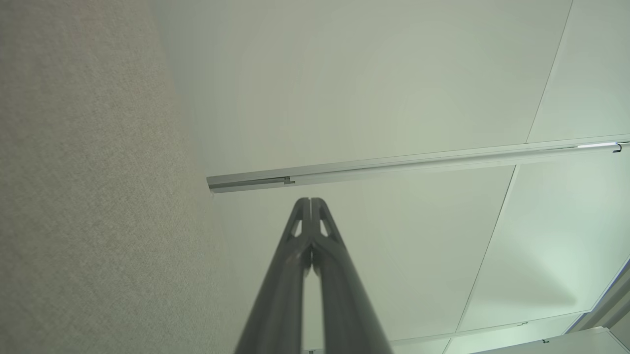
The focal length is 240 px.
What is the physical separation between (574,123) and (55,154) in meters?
1.22

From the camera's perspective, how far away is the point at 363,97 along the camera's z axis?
66.0 centimetres

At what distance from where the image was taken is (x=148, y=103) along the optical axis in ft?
0.83

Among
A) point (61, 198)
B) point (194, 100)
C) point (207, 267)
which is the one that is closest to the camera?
point (61, 198)

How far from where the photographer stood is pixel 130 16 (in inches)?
9.31

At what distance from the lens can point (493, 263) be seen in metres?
1.03

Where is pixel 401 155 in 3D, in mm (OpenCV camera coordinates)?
(269, -96, 757)

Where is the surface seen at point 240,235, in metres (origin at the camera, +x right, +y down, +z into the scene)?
(-0.266, 0.177, 0.845)

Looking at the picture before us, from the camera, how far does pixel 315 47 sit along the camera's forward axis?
588mm

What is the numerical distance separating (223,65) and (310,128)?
10.58 inches

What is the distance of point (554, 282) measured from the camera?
116.1 centimetres

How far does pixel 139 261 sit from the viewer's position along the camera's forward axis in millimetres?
209

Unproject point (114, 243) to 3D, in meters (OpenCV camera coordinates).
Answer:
(-0.160, 0.047, 0.184)

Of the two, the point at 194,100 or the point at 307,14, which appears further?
the point at 194,100

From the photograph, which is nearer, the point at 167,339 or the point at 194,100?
the point at 167,339

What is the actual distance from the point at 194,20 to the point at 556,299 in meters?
2.02

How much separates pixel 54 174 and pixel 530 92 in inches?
40.09

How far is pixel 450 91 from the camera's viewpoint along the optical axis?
67.5 centimetres

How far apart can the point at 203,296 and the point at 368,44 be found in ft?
2.12

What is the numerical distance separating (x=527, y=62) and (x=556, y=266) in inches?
40.95

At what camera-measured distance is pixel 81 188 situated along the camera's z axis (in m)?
0.16

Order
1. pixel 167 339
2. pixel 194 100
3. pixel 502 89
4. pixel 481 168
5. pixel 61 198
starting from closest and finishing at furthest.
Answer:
pixel 61 198, pixel 167 339, pixel 194 100, pixel 502 89, pixel 481 168

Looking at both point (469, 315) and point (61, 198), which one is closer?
point (61, 198)
